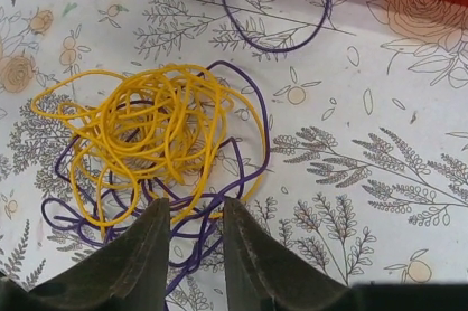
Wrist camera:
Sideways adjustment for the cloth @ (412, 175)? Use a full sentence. Lining my fingers up with the cloth @ (412, 175) takes a sideways move of 9.7 cm right.
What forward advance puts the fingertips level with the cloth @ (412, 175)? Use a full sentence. Moving straight along its axis, the tool tip reaches the level of the cloth @ (412, 175) after 3.8 cm.
